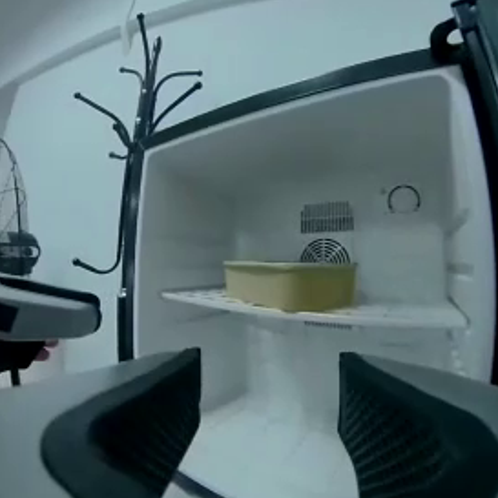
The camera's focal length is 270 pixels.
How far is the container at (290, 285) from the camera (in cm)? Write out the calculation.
Actual size ≈ 4.6 cm
Opposite edges: (289, 310), (290, 263)
Size in the image = √((290 - 289)² + (310 - 263)²) = 47 px
Distance = focal length × actual size / size in the image = 270 × 4.6 / 47 = 26.4 cm
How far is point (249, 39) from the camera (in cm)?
89.9
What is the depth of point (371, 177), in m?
0.381
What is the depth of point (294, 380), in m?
0.412
